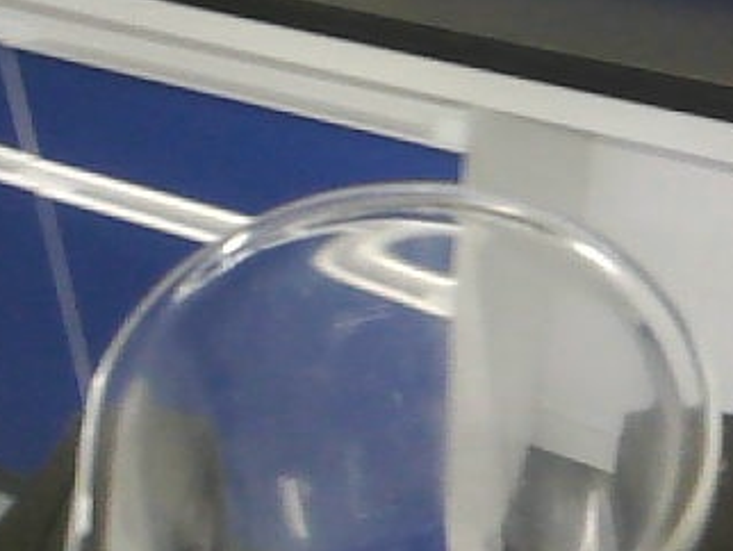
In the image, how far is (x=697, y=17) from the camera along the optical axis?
680mm

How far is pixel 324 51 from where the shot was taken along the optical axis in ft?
2.387

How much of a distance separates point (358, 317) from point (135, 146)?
0.794 meters

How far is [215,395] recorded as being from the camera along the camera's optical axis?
11.9 centimetres

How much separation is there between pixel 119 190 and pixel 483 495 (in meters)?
0.837

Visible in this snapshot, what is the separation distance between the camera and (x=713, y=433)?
0.339 ft

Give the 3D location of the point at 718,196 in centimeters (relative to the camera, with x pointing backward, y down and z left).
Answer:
(-109.8, -7.8, -34.8)

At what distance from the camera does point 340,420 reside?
128mm

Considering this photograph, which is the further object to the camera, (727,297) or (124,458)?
(727,297)

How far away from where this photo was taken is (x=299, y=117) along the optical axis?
797 mm

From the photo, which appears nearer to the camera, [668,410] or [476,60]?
[668,410]

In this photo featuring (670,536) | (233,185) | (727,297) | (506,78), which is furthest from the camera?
(727,297)

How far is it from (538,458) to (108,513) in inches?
1.91

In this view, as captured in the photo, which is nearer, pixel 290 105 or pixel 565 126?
pixel 565 126

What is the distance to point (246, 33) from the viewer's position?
746 mm

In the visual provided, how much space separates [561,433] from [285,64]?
0.674 meters

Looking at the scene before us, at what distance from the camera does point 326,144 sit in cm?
80.3

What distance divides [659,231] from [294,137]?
0.492 m

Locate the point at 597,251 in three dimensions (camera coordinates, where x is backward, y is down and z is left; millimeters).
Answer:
(-115, -2, -24)

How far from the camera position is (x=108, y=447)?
10.6 centimetres

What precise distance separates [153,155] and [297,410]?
2.581 ft

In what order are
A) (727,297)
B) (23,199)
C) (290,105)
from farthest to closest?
(727,297)
(23,199)
(290,105)

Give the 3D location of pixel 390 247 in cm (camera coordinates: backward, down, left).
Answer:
(-12.2, -0.3, -0.3)
